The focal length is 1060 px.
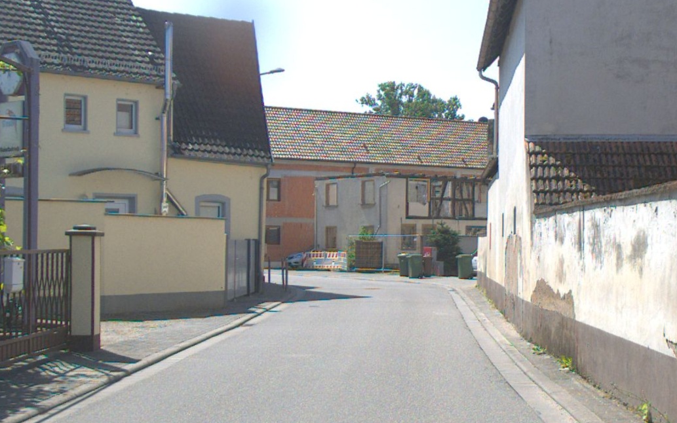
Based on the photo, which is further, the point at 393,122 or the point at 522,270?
the point at 393,122

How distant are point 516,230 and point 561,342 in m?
5.99

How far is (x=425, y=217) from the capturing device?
6154cm

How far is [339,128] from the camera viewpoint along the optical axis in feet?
247

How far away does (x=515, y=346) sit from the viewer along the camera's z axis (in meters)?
16.0

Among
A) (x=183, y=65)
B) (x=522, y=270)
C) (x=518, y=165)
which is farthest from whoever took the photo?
(x=183, y=65)

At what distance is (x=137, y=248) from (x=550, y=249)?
12.0 metres

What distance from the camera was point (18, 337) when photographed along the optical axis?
13549mm

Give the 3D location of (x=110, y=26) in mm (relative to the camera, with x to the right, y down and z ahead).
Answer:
(-6846, -5321, 32847)

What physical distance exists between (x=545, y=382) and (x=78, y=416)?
16.7 feet

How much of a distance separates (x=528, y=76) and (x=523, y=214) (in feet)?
7.18

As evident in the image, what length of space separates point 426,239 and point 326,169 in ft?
62.8

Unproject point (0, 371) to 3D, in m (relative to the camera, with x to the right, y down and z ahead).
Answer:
(-4.12, 1.88, 13.31)

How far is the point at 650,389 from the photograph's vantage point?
908 cm

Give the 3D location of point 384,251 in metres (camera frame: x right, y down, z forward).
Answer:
(2.48, 2.07, 57.08)

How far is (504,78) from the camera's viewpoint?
2295 centimetres

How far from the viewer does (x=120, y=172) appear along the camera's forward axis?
30.6 metres

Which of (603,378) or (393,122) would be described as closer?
(603,378)

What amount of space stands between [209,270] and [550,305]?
12719mm

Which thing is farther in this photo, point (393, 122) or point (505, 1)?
point (393, 122)

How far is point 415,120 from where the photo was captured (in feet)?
259

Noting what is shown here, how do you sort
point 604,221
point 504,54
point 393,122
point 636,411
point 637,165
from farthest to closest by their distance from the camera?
point 393,122 > point 504,54 > point 637,165 > point 604,221 > point 636,411

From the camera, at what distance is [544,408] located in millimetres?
10070
